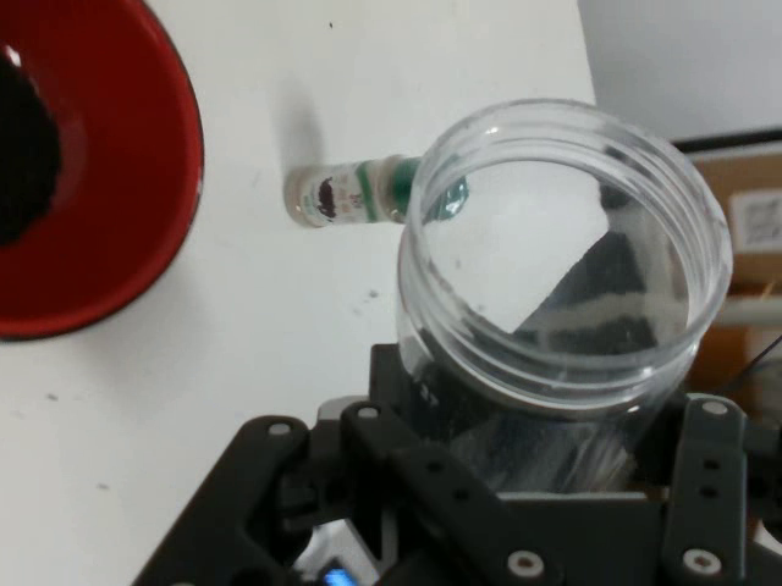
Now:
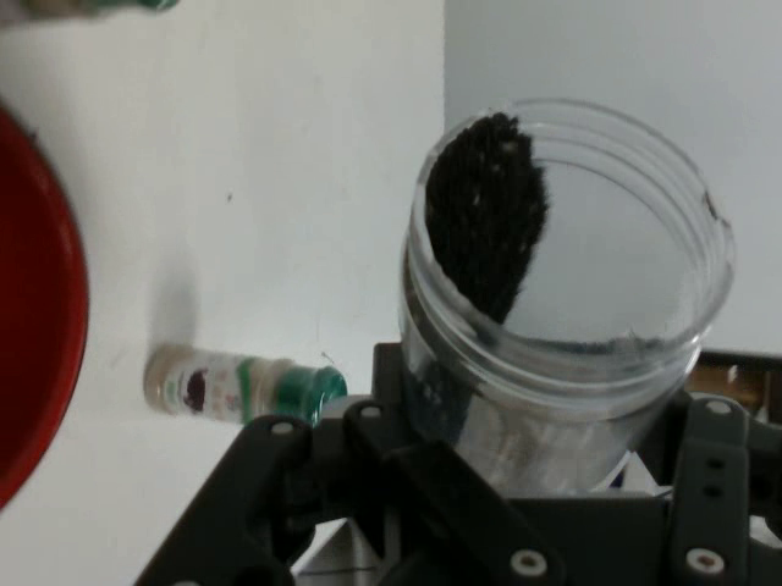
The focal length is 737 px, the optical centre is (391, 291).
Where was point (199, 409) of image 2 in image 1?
[332, 215]
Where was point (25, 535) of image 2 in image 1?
[208, 329]
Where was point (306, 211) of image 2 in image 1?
[414, 31]
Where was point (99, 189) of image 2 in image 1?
[205, 28]
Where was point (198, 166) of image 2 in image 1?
out of view
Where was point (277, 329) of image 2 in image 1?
[405, 150]
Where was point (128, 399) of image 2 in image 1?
[274, 217]
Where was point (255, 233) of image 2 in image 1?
[364, 58]
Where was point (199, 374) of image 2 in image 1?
[326, 183]
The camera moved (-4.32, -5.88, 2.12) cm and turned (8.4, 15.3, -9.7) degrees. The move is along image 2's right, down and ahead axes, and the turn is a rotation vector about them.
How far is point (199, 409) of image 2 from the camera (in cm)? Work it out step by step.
Match in image 1: (332, 215)
Lens distortion: small
Without the rotation = (332, 215) rotated by (-8.4, -15.3, 9.7) degrees = (131, 296)
Shift in y = 296 - 409 = -113 px
Pixels from centre = 296 - 291 = 5 px
Depth = (focal length * move down - pixels from centre * move ahead) / shift = (737 * (-5.88) - 5 * 2.12) / (-113) = (-4333.56 - 10.6) / (-113) = -4344.16 / (-113) = 38.4 cm
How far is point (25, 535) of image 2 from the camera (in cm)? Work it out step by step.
Match in image 1: (208, 329)
Lens distortion: small
Without the rotation = (208, 329) rotated by (-8.4, -15.3, 9.7) degrees = (-41, 396)
Shift in y = 396 - 535 = -139 px
Pixels from centre = 396 - 291 = 105 px
Depth = (focal length * move down - pixels from centre * move ahead) / shift = (737 * (-5.88) - 105 * 2.12) / (-139) = (-4333.56 - 222.6) / (-139) = -4556.16 / (-139) = 32.8 cm
